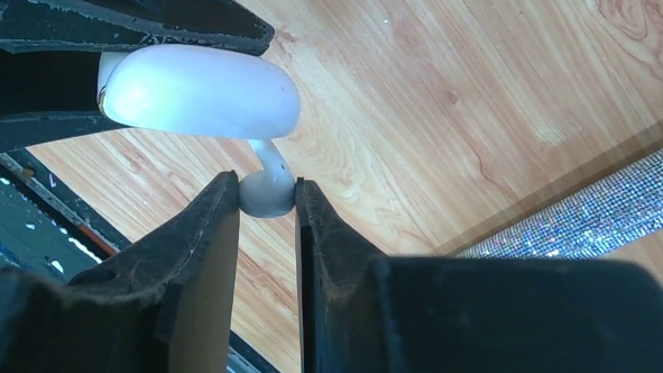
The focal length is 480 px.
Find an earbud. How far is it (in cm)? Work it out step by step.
Location: (268, 188)
Edge pixels: (243, 179), (294, 179)
Span in pixels = 294 − 243 = 51 px
Real span ≈ 1.5 cm
Distance = focal length × real span ÷ span in pixels = 480 × 1.5 ÷ 51 = 14.1 cm
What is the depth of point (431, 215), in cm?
33.7
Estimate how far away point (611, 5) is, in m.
0.261
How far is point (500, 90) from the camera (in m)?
0.291
